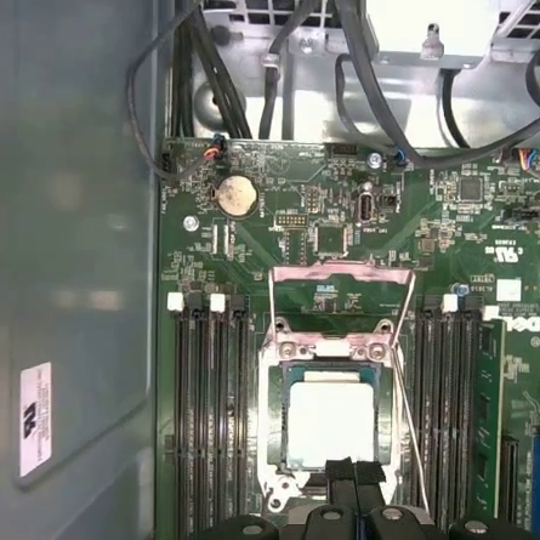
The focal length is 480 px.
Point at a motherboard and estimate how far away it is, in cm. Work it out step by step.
Position in the image: (350, 291)
Edges: (426, 500), (448, 171)
Size in the image = √((448 − 426)² + (500 − 171)²) = 330 px
Real size ≈ 17.9 cm
Depth = focal length × real size ÷ size in the image = 480 × 17.9 ÷ 330 = 26.0 cm
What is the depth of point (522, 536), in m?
0.10
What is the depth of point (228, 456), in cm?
25.5
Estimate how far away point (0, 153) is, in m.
0.11
